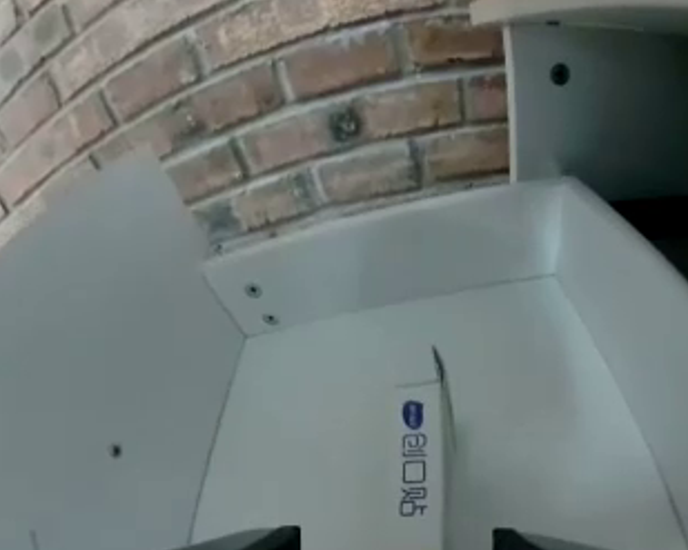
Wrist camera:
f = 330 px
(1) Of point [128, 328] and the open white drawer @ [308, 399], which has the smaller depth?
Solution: Point [128, 328]
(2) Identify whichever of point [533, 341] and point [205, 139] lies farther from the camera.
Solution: Point [205, 139]
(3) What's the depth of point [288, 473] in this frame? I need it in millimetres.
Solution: 194 mm
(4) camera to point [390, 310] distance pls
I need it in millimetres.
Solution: 277 mm
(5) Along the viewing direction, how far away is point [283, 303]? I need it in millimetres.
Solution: 291 mm
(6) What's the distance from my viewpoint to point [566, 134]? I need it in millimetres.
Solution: 220 mm
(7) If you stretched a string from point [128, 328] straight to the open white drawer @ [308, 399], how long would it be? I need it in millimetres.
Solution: 131 mm
